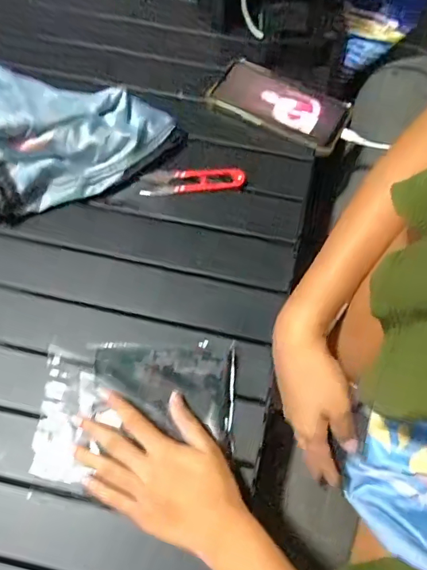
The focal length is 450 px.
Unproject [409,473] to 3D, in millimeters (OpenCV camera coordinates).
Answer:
(181, 174, 398)

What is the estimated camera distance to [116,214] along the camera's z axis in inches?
20.09

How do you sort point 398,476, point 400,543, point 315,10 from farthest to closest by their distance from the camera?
point 315,10, point 398,476, point 400,543

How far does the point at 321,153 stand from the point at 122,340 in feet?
1.030

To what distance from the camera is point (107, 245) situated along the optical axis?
490 millimetres

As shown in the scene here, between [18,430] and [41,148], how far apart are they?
29.5 cm

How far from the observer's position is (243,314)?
45.7cm

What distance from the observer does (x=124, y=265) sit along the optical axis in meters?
0.481

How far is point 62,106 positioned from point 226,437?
0.392 meters

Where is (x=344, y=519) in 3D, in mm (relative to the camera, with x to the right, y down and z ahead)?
(129, 231, 421)

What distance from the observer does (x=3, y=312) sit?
453mm

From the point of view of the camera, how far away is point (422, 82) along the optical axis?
0.663 m

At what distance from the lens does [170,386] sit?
407mm

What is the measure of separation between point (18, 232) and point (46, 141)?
0.329 feet

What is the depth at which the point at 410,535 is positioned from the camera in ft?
1.160

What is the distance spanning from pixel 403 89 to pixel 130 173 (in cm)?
42.9

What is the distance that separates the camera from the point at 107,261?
48.3 centimetres

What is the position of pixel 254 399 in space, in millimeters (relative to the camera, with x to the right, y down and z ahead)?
(39, 108, 417)

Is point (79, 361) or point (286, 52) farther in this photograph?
point (286, 52)

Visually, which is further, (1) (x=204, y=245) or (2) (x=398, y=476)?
(1) (x=204, y=245)

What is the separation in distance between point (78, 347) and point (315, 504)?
0.933 ft

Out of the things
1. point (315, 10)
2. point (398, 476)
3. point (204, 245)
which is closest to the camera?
point (398, 476)

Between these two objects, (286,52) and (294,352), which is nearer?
(294,352)
